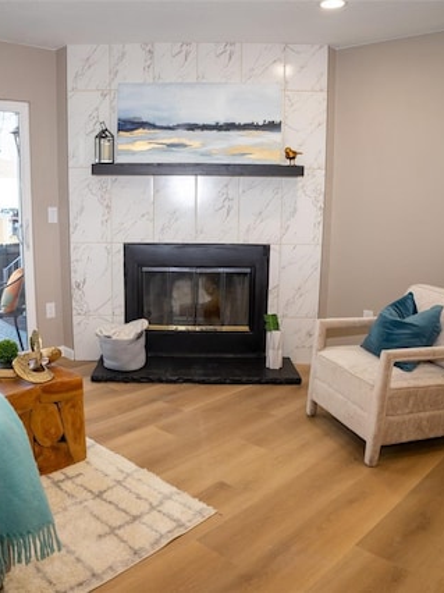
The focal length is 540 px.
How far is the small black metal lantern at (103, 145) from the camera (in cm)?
418.0
